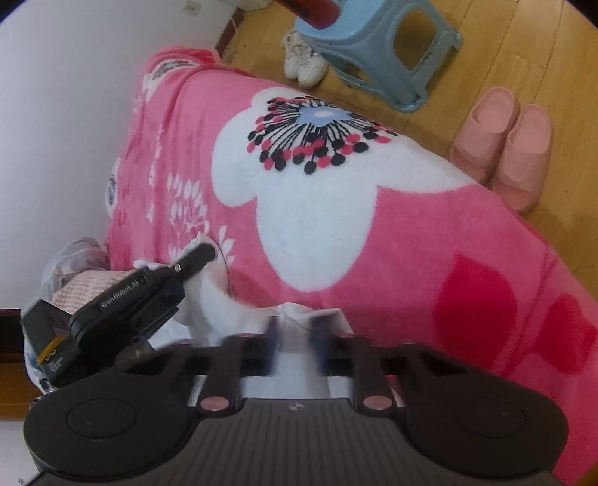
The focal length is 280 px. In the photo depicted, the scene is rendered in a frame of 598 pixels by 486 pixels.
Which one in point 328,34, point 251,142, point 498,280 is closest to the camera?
point 498,280

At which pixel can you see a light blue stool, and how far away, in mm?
(378, 49), 418 mm

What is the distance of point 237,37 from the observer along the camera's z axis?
3.754 ft

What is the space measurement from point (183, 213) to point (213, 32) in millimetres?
1495

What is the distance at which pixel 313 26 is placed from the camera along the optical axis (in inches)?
17.26

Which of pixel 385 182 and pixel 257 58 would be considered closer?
pixel 385 182

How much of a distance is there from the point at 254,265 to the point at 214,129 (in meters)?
0.156

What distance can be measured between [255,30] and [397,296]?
146.6 cm

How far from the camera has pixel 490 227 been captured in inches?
4.44

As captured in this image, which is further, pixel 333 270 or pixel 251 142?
pixel 251 142

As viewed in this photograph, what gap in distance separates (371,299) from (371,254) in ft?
0.075

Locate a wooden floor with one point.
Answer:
(523, 56)

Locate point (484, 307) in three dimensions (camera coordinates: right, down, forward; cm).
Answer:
(8.3, 2.3, 10.3)

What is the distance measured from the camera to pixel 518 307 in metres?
0.095

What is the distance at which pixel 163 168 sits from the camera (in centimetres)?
34.1

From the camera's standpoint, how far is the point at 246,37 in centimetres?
108.5

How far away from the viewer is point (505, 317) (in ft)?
0.318

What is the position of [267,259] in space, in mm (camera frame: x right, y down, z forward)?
(-21, 2, 193)

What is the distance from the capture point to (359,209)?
0.145 meters
